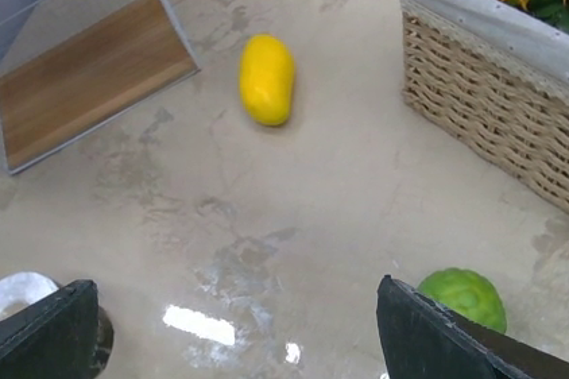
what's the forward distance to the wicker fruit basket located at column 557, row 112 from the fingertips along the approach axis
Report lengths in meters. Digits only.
0.239

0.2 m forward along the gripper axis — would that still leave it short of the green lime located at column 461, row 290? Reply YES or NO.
NO

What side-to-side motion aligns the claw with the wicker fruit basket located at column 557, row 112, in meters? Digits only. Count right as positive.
+0.242

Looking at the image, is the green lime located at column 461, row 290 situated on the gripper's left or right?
right

